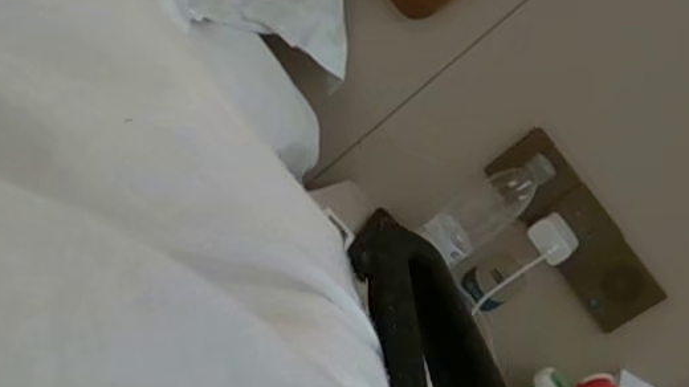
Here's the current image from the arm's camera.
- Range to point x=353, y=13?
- 1.230 m
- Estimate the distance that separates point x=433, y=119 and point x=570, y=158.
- 0.188 m
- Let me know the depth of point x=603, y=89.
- 1.090 m
